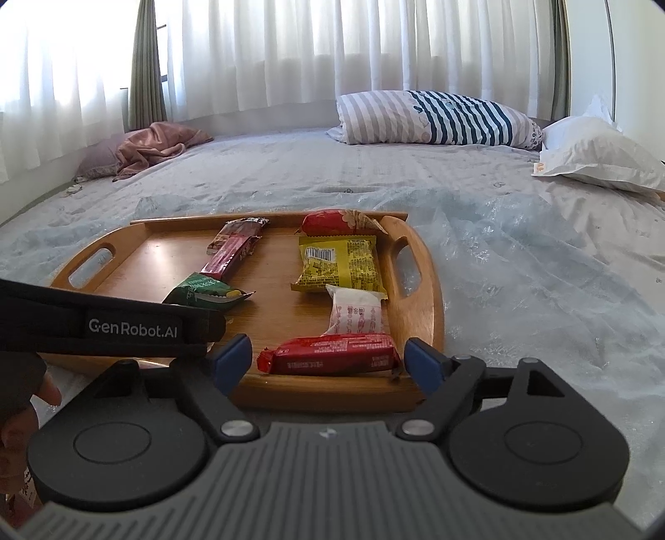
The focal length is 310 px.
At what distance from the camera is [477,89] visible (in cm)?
130.8

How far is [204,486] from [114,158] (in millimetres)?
1298

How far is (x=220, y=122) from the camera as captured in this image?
4.968 feet

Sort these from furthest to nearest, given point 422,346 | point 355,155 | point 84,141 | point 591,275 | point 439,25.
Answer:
point 439,25
point 84,141
point 355,155
point 591,275
point 422,346

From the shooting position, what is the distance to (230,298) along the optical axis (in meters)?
0.22

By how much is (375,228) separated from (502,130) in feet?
3.65

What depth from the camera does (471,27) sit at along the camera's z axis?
1.14 meters

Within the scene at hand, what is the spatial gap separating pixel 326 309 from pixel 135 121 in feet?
5.42

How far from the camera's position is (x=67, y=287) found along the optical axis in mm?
232

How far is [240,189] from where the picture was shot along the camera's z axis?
1.804 ft

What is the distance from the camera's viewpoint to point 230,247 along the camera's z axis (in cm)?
29.2

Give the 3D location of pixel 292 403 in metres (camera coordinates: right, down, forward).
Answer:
(-0.020, 0.075, 0.154)

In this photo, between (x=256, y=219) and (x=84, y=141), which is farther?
(x=84, y=141)

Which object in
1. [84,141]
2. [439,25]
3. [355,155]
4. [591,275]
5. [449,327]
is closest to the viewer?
[449,327]

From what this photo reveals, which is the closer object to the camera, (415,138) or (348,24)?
(415,138)

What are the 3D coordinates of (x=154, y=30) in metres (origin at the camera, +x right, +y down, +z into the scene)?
(-0.958, -1.275, 1.115)

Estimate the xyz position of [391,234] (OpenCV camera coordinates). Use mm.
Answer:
(61, -30, 305)

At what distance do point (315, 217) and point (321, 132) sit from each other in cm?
118.8

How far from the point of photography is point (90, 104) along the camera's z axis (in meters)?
0.94

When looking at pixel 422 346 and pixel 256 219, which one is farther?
pixel 256 219

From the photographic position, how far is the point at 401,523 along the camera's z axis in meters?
0.03

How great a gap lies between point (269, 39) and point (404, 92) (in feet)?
2.52

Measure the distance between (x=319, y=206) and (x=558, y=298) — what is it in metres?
0.33
